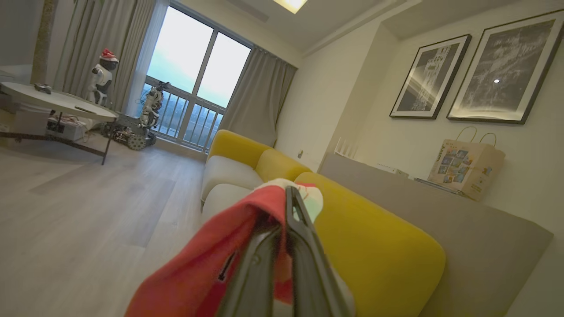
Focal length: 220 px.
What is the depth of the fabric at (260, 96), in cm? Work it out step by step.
True span ≈ 83.0 cm
Edges: (236, 86), (281, 106)
Span in pixels = √((281 − 236)² + (106 − 86)²) = 49 px
Depth = focal length × true span / span in pixels = 220 × 83.0 / 49 = 372.7 cm
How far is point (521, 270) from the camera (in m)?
0.71
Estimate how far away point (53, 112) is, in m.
2.02
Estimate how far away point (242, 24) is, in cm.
352.0
